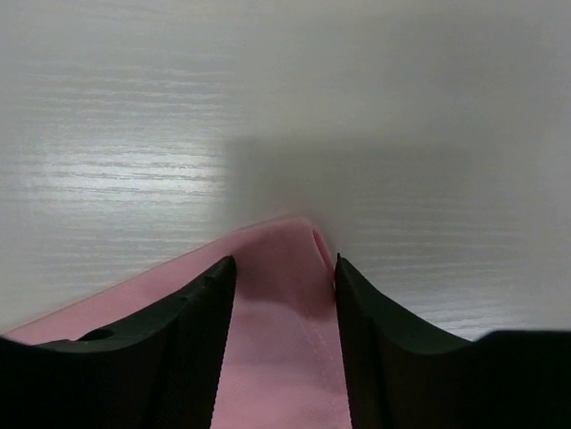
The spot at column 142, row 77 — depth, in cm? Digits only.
13.6
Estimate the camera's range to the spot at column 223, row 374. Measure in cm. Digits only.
15.8
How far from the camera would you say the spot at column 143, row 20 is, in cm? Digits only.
13.2
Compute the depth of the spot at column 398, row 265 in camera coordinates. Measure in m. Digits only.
0.152
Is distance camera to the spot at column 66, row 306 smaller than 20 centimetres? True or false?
True
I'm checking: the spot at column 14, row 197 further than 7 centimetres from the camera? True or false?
True
